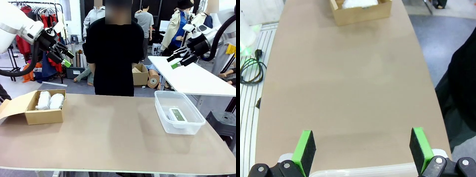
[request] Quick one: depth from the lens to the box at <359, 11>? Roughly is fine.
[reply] From the viewpoint of this photo, the box at <359, 11> is 69 cm away.
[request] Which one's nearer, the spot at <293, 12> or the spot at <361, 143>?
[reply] Between the spot at <293, 12> and the spot at <361, 143>, the lens is nearest to the spot at <361, 143>.
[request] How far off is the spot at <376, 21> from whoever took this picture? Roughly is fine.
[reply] The depth of the spot at <376, 21> is 74 cm.
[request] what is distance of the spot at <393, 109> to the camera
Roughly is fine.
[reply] The distance from the camera to the spot at <393, 109> comes out to 55 cm.
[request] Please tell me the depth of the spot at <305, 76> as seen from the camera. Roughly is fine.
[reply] The spot at <305, 76> sits 61 cm from the camera.
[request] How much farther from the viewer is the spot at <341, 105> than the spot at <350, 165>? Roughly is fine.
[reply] With the spot at <350, 165> set to zero depth, the spot at <341, 105> sits at 9 cm.
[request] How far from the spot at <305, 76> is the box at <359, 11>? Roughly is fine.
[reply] distance from the box at <359, 11> to the spot at <305, 76> is roughly 34 cm
